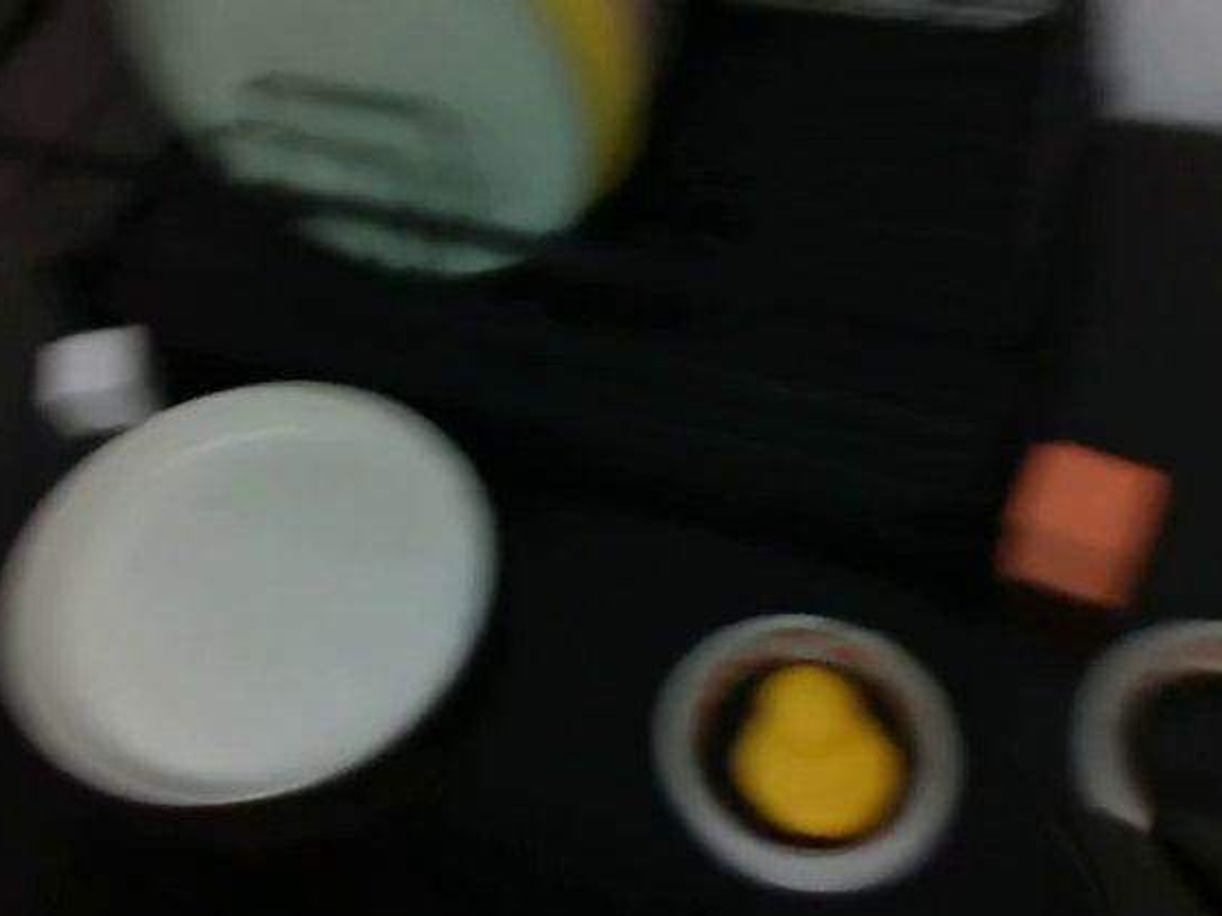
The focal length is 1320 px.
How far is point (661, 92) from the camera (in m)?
0.620
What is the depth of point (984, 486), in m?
0.480
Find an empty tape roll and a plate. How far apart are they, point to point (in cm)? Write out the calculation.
Empty tape roll: at (1196, 709), depth ≈ 43.2 cm
Plate: at (248, 586), depth ≈ 52.6 cm
Gap across the image ≈ 33.5 cm
Depth gap = 52.6 - 43.2 = 9.4 cm
Straight-line distance = √(gap across the image² + depth gap²) = √(33.5² + 9.4²) = 34.8 cm
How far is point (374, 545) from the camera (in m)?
0.529
